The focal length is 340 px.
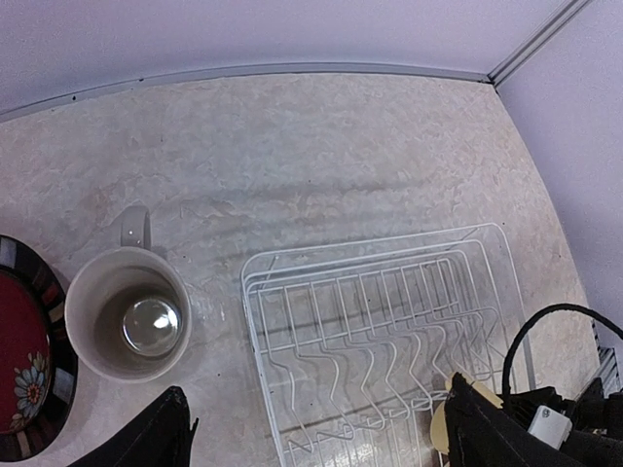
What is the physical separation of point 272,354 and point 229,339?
1.94 inches

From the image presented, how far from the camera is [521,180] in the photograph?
0.603 meters

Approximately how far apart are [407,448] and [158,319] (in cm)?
33.3

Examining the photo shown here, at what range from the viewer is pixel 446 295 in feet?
1.481

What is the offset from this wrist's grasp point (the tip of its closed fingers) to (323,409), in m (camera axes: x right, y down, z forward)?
(0.011, 0.145, 0.258)

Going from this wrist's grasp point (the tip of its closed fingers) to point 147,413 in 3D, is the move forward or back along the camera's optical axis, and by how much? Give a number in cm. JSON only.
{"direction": "back", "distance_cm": 2.0}

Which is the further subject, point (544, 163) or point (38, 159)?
point (544, 163)

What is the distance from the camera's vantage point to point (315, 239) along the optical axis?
416mm

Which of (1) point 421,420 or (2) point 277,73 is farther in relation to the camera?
(2) point 277,73

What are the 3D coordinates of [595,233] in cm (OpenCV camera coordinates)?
(63.5, -0.3, 59.1)

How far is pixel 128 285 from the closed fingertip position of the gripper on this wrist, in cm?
24.8

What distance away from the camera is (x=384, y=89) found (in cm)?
54.9

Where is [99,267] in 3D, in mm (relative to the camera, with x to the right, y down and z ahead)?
(-152, 23, 213)

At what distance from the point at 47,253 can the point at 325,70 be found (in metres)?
0.489

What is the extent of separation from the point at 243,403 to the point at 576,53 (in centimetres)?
89.0

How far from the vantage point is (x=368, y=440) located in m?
0.354

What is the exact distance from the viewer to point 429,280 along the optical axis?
450 millimetres

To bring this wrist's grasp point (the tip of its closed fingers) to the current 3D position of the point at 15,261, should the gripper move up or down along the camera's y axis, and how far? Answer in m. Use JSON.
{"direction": "up", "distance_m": 0.024}

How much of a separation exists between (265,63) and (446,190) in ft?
1.154

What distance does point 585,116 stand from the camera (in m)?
0.554

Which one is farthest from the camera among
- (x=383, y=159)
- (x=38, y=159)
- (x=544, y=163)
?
(x=544, y=163)

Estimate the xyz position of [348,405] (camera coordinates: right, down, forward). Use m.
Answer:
(0.041, 0.197, 0.362)

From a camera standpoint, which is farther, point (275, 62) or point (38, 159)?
point (275, 62)

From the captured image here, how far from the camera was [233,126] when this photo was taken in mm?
429

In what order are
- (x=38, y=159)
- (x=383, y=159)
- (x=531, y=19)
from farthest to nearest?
(x=531, y=19) > (x=383, y=159) > (x=38, y=159)

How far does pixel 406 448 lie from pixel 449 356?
0.447 ft

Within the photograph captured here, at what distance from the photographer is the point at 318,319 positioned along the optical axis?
0.383 meters
